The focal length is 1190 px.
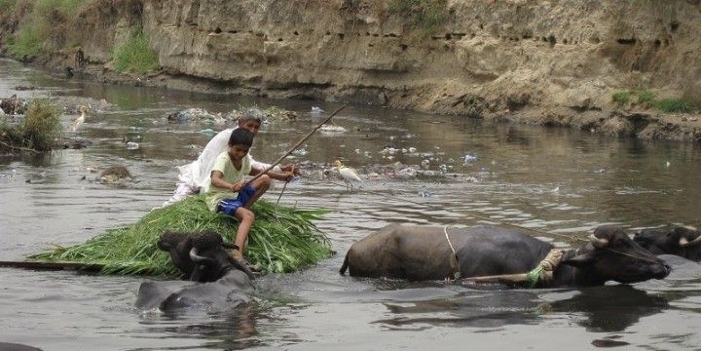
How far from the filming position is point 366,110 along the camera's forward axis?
31.7 metres

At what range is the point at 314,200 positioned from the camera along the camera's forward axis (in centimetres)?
1580

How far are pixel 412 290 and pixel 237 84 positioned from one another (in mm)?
29148

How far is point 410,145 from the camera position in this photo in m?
23.4

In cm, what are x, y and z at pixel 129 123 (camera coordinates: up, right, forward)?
(119, -507, 2725)

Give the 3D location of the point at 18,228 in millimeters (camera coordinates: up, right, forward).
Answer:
(-578, -3619, 12969)

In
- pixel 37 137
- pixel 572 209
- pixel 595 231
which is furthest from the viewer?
pixel 37 137

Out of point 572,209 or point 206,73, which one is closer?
point 572,209

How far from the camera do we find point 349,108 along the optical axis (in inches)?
1280

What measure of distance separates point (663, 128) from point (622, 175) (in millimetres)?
6109

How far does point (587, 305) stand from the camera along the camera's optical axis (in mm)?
9516

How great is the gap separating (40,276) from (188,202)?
4.83 feet

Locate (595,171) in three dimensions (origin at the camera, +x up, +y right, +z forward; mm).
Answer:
(72, 4001, 19469)

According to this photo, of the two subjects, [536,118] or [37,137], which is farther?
[536,118]

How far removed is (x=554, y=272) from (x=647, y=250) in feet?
4.18

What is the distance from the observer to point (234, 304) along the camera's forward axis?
9172mm

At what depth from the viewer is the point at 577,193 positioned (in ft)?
55.4

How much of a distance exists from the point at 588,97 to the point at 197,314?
19.3 meters

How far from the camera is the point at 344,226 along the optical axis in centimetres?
1357

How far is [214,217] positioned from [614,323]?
3.70 meters

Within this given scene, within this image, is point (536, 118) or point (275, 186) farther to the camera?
point (536, 118)

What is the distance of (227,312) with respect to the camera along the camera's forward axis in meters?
9.00

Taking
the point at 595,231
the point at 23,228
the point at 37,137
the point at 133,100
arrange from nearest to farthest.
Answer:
the point at 595,231, the point at 23,228, the point at 37,137, the point at 133,100
